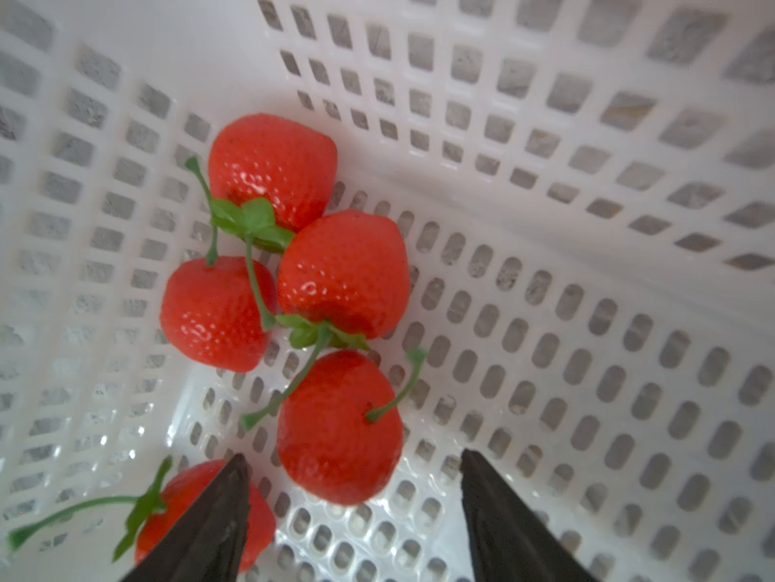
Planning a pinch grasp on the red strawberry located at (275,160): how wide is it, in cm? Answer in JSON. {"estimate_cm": 2.5}
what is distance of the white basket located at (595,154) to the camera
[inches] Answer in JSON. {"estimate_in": 3.1}
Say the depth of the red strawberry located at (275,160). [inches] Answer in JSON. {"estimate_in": 3.8}
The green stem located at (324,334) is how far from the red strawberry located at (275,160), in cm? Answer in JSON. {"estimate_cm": 5.0}
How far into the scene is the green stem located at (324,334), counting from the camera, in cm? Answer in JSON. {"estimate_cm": 9.3}
